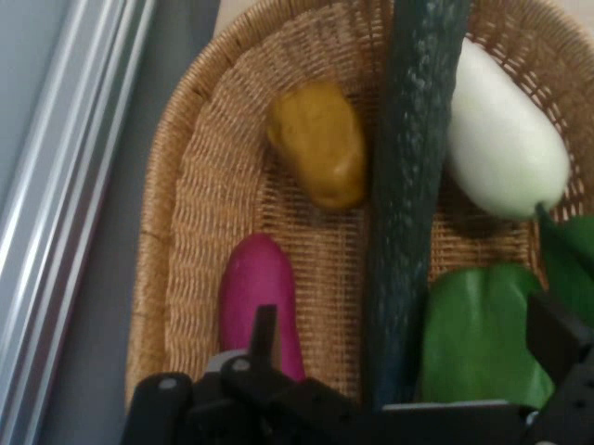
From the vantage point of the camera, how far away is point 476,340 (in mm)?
273

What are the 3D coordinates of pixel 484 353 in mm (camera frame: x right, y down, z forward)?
(89, 63, 269)

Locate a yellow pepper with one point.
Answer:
(320, 145)

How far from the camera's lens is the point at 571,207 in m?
0.313

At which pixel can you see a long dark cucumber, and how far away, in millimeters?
(409, 185), 299 millimeters

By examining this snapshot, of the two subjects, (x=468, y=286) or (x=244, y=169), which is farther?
(x=244, y=169)

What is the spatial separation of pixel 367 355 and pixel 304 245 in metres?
0.092

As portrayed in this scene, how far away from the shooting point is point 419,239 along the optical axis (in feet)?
0.983

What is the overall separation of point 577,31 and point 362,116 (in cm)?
12.4

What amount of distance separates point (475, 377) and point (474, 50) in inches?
7.21

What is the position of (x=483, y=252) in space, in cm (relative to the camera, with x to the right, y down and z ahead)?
(11.1, 1.8, 33.7)

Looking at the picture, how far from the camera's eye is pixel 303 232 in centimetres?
37.3

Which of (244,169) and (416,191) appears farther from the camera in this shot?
(244,169)

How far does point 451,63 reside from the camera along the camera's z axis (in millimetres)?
300

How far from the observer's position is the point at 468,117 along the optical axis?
309mm

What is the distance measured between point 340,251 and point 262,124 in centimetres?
10.1

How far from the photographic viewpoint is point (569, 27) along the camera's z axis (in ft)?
0.975

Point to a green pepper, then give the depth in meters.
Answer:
(474, 339), 0.274 meters

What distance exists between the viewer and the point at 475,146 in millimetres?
305

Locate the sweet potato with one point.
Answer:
(255, 278)

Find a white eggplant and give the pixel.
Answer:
[502,138]
